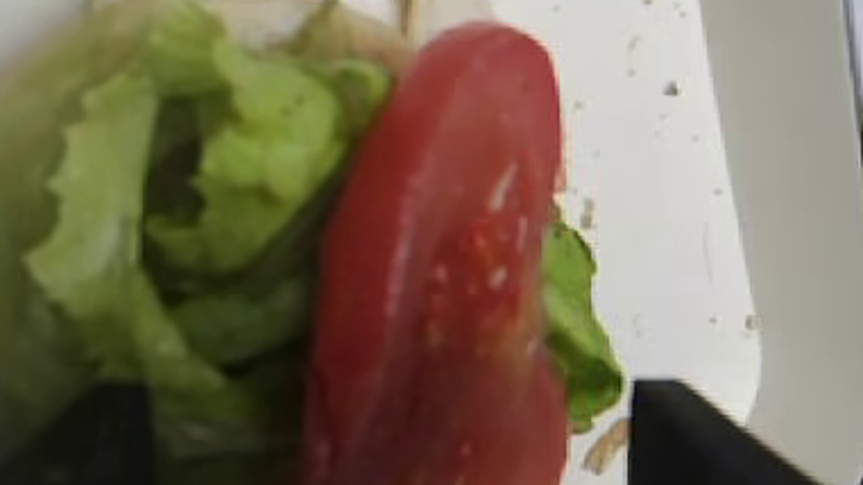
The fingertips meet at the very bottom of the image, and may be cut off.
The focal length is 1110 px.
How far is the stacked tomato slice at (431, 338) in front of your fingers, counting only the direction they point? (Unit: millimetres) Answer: around 9 millimetres
